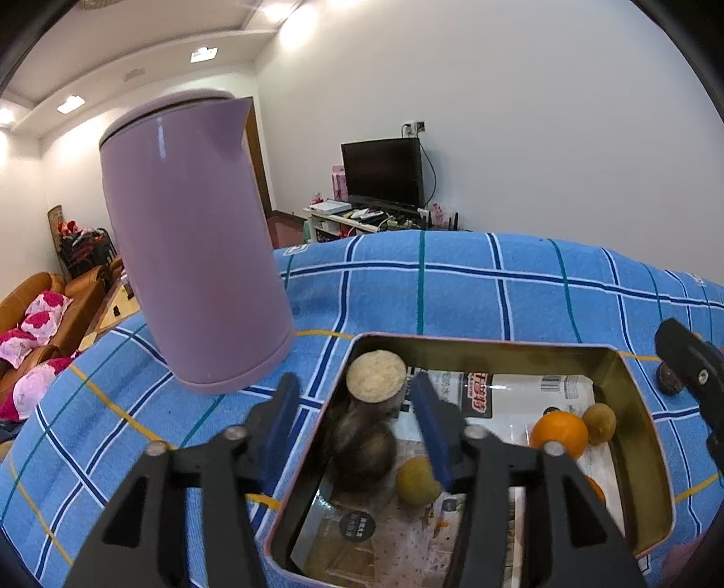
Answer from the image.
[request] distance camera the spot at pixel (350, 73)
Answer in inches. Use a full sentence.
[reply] From where the picture was taken, the spot at pixel (350, 73) is about 62.6 in away.
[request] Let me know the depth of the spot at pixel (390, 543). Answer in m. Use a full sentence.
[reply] The camera is separated from the spot at pixel (390, 543) by 0.103 m.
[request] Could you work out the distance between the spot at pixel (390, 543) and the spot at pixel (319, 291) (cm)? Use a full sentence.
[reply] A string stretched from the spot at pixel (390, 543) to the spot at pixel (319, 291) would measure 23.9 cm.
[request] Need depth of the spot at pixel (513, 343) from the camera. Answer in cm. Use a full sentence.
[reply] The z-distance from the camera to the spot at pixel (513, 343) is 15.6 cm.
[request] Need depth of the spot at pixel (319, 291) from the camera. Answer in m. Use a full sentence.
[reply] In this image, the depth of the spot at pixel (319, 291) is roughly 0.290 m.
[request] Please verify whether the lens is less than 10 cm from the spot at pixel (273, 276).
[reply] no
